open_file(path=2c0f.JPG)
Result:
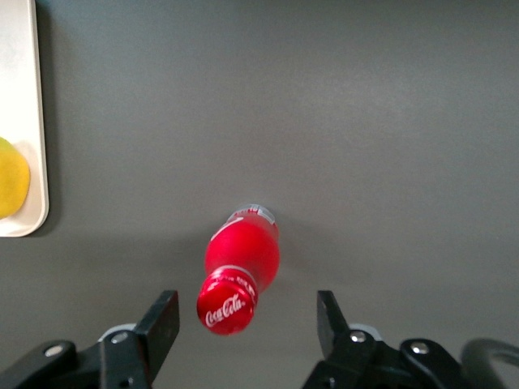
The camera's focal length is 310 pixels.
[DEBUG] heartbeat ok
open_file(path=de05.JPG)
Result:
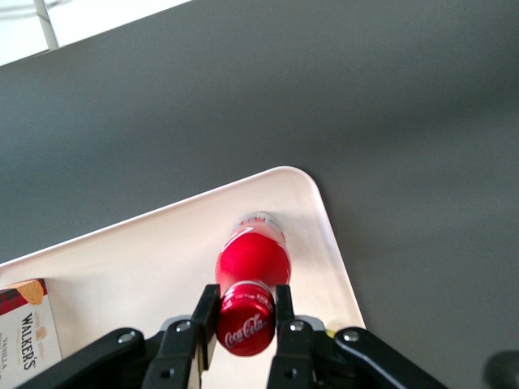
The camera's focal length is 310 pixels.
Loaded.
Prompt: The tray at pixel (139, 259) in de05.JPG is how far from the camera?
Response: around 0.319 metres

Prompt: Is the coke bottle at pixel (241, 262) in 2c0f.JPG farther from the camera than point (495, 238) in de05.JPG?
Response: no

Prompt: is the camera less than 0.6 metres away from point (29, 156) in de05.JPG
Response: yes

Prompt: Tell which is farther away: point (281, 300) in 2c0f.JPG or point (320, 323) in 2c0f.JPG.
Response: point (281, 300) in 2c0f.JPG

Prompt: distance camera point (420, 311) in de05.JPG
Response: around 0.309 metres

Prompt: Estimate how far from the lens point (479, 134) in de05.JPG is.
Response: around 0.305 metres

